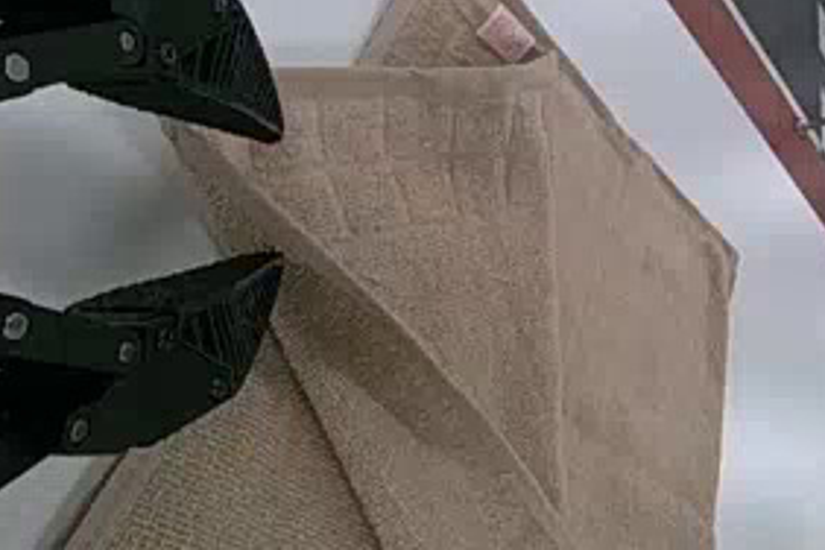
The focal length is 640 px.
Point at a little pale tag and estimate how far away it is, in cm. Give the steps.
Position in the image: (504, 33)
Endpoints: (488, 18), (527, 58)
Apparent span = √((527 - 488)² + (58 - 18)²) = 56 px
True span ≈ 3.1 cm
Depth = focal length · true span / apparent span = 640 · 3.1 / 56 = 35.4 cm
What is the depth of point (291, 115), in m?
0.250
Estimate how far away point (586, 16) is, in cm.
43.9
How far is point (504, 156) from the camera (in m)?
0.323
